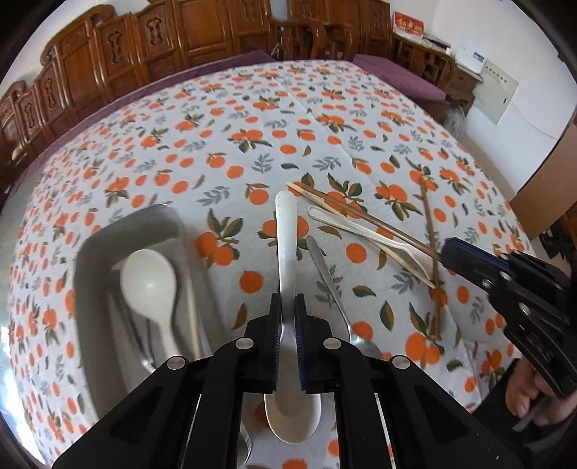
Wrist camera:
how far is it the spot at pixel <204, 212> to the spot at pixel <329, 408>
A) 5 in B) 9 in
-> B) 9 in
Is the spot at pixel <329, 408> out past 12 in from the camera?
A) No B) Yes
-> A) No
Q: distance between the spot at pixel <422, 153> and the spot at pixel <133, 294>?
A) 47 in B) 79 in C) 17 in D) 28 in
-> C) 17 in
